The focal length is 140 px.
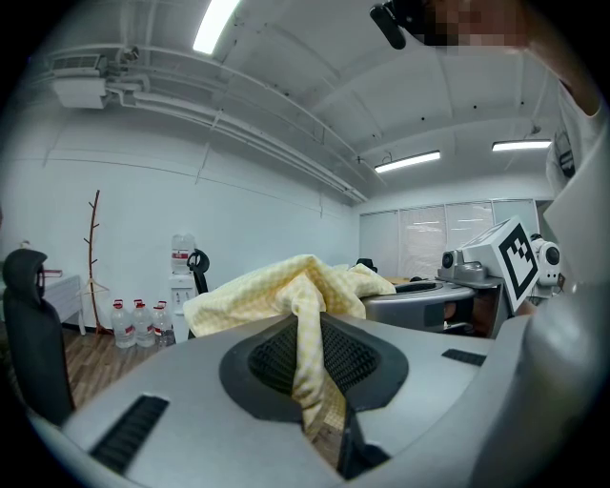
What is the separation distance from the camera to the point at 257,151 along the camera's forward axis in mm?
2110

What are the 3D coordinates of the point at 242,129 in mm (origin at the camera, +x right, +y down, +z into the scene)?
(-805, -1436, 1446)

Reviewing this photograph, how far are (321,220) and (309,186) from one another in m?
0.783

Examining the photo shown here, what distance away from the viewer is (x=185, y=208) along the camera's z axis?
4.771ft

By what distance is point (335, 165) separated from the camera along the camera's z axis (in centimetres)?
316.8

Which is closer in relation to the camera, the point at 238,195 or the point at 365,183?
the point at 238,195

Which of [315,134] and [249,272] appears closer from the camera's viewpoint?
[249,272]

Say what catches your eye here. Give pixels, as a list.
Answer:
- cloth [308, 334]

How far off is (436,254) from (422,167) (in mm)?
1997

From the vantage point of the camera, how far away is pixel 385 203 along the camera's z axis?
3264 mm

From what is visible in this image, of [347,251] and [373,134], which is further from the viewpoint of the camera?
[347,251]

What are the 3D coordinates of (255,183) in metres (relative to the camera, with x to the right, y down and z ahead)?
(-0.803, -0.946, 2.119)

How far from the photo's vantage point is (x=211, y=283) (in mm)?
1664

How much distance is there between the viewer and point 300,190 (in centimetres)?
274.4

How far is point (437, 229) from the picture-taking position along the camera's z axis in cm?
238.9

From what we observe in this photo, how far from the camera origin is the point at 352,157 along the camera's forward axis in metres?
2.926

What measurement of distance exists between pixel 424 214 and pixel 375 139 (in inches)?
76.01

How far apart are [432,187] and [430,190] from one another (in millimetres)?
81
